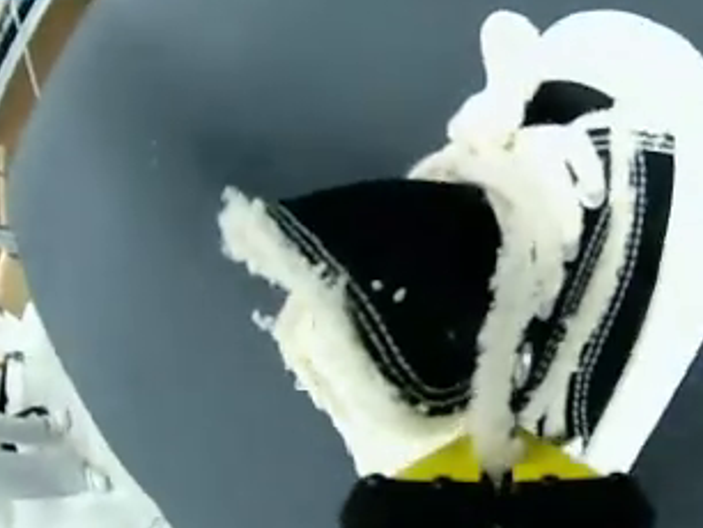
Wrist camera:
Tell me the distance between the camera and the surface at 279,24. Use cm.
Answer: about 31.8 centimeters
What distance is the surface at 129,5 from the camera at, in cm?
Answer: about 44.4 centimeters
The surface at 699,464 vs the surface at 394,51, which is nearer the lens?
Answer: the surface at 699,464
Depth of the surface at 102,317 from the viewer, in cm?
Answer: about 36.9 centimeters
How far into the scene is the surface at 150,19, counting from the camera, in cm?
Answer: about 41.1 centimeters
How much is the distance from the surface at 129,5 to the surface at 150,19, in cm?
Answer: about 7.3 centimeters
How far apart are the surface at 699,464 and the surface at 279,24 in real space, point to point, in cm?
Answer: about 37.5 centimeters
